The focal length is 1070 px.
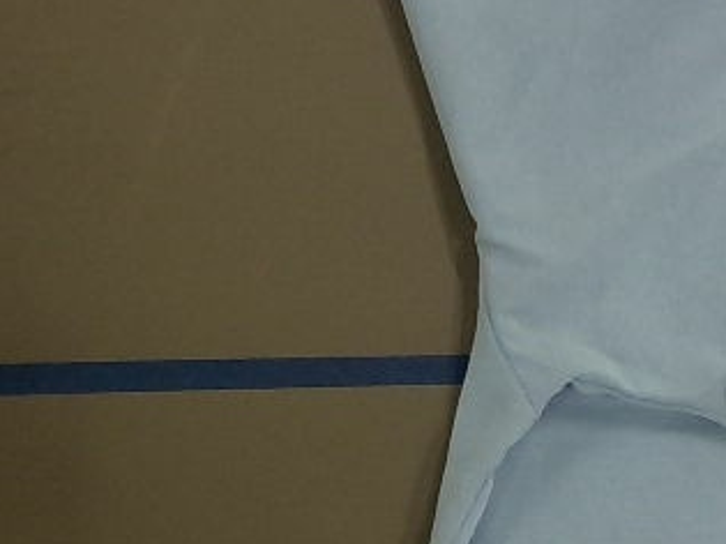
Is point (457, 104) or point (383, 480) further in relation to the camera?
point (457, 104)

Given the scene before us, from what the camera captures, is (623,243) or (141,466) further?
(623,243)

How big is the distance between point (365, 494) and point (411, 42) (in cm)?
16.6

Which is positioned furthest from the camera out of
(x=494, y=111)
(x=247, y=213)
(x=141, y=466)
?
(x=494, y=111)

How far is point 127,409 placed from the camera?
336 millimetres

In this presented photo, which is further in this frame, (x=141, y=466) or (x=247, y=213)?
(x=247, y=213)

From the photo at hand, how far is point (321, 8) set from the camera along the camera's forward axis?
1.292 feet

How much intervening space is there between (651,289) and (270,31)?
16.3 centimetres

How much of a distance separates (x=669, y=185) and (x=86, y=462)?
8.84 inches

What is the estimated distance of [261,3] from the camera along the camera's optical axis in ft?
1.282

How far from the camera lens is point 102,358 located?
340 mm

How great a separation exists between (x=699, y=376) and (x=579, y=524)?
0.224 ft

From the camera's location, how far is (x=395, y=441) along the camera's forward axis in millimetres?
346

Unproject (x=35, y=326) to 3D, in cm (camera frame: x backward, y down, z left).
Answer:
(-34.1, 1.7, 10.3)

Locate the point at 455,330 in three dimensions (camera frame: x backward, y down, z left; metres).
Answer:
(-0.362, 0.020, -0.031)

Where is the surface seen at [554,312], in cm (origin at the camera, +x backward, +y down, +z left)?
(-36.7, 1.4, -6.6)

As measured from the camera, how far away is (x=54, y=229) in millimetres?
352

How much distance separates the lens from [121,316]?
0.346 metres

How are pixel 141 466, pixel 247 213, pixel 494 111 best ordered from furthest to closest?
pixel 494 111, pixel 247 213, pixel 141 466

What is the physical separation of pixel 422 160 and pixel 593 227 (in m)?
0.065

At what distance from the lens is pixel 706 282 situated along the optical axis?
0.378 metres

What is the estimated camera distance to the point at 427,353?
14.07 inches

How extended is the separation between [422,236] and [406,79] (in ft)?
0.199
